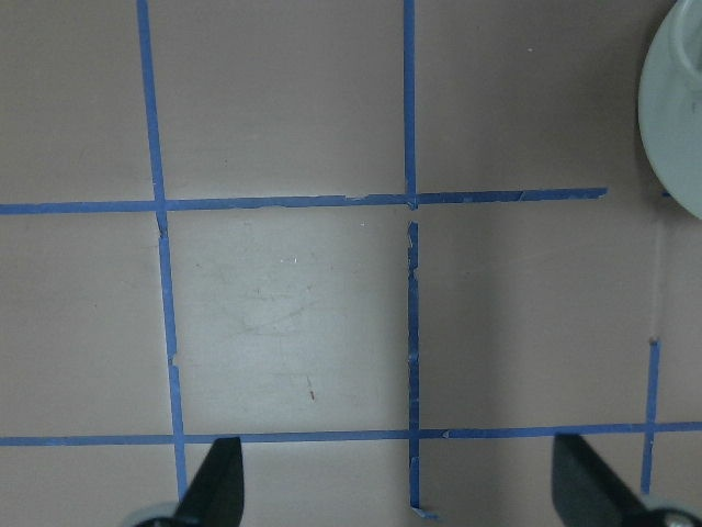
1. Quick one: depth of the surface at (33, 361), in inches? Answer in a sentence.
From the viewpoint of this photo, the surface at (33, 361) is 20.0 in away.
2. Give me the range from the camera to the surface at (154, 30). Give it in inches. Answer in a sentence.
In this image, the depth of the surface at (154, 30) is roughly 17.9 in.
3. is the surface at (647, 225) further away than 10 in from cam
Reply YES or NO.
YES.
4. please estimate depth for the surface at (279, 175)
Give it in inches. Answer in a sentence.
The surface at (279, 175) lies at roughly 18.8 in from the camera.
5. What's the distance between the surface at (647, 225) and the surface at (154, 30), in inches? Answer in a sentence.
The actual distance between the surface at (647, 225) and the surface at (154, 30) is close to 19.3 in.
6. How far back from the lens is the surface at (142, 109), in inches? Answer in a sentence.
The distance between the lens and the surface at (142, 109) is 18.4 in.
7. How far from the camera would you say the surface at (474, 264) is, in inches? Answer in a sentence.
Along the camera's viewing axis, the surface at (474, 264) is 19.3 in out.
